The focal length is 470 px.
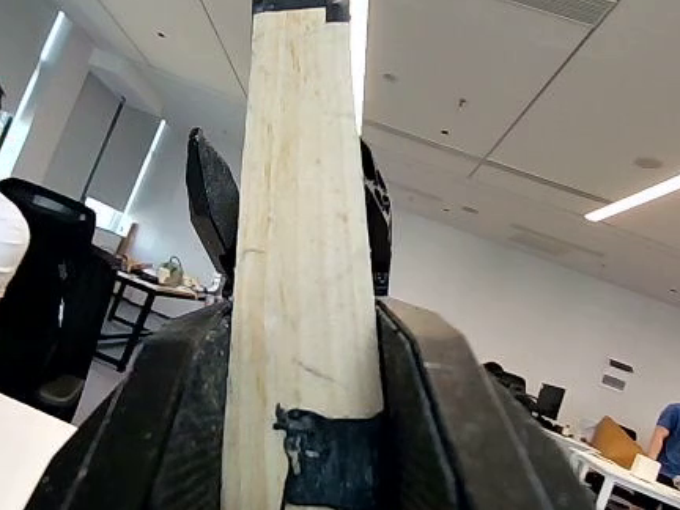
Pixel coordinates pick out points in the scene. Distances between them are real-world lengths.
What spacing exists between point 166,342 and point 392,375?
3.6 centimetres

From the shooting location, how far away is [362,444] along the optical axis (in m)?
0.08

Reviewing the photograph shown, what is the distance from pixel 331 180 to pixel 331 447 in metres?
0.06

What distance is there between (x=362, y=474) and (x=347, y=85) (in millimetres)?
91

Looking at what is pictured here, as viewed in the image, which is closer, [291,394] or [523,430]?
[523,430]

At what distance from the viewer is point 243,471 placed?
0.248ft

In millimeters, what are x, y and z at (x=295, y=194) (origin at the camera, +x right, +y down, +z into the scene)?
(-10, -13, 107)

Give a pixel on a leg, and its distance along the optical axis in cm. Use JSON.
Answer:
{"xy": [299, 285], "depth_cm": 9.4}

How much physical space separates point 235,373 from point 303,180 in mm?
47

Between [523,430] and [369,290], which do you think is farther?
[369,290]

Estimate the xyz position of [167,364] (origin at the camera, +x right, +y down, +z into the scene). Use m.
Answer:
(-0.024, 0.015, 0.064)

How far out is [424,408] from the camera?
0.06 meters

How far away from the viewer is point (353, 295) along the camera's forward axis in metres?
0.09

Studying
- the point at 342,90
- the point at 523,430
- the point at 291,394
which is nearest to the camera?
the point at 523,430

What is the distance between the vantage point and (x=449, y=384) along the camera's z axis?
0.06 m

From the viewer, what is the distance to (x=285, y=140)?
0.378 ft

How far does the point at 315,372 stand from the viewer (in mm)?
84

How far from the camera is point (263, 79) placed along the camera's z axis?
125 mm
